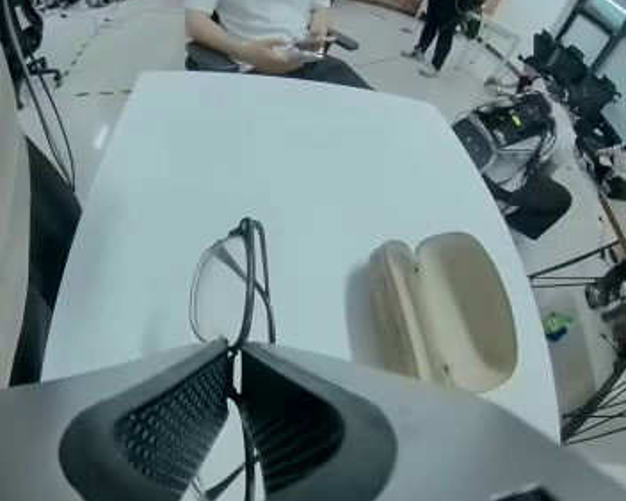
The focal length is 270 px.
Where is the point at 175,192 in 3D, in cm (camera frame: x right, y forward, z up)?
(-15.2, 26.7, 6.3)

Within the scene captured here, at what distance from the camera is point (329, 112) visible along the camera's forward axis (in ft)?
1.372

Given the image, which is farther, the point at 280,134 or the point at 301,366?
the point at 280,134

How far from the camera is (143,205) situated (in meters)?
0.247

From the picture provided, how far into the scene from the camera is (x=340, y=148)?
1.259ft

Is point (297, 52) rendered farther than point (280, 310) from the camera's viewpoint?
Yes

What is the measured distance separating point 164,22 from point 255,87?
280.9 cm

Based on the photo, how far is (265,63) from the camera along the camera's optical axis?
64.4cm

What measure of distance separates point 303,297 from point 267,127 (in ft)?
0.811

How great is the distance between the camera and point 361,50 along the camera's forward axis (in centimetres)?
247.0

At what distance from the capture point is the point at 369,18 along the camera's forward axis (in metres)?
3.169

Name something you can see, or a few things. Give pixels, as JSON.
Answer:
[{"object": "thin dark wire-rimmed glasses", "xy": [233, 283]}]

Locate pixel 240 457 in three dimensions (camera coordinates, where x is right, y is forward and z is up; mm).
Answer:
(-48, 190, -171)

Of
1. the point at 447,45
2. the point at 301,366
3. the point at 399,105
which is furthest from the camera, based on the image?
the point at 447,45

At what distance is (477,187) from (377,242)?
0.873 ft

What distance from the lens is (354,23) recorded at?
113.87 inches

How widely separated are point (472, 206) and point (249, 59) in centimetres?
67.2

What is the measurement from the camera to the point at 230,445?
191 mm
